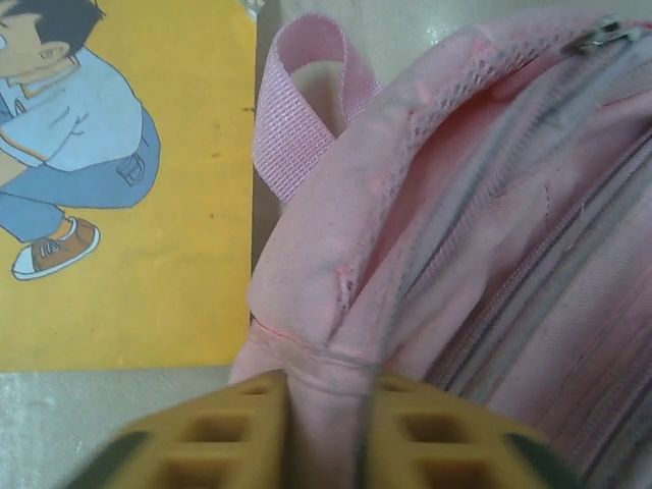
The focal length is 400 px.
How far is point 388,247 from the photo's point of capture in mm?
88

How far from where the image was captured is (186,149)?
0.387ft

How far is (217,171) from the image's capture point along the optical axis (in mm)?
118

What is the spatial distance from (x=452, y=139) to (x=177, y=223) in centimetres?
7.8

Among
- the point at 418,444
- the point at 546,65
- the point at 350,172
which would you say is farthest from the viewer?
the point at 546,65

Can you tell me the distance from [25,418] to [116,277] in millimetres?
52

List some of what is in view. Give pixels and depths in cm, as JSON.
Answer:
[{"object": "book", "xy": [123, 204], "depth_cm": 11.3}]

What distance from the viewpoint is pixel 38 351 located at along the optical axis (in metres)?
0.103

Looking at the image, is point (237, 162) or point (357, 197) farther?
point (237, 162)

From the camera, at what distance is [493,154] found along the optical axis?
0.104 m

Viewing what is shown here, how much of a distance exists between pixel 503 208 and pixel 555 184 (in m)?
0.023

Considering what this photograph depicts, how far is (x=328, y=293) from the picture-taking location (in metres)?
0.078

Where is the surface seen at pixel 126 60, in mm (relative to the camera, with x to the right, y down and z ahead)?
(-59, -55, 120)

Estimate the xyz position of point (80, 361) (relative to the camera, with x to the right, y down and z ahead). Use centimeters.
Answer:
(-6.3, 3.1, 10.4)

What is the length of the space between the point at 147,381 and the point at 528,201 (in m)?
0.126

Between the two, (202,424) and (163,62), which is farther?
(163,62)

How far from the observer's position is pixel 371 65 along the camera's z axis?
0.498 ft

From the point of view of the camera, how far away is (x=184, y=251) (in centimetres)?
11.2
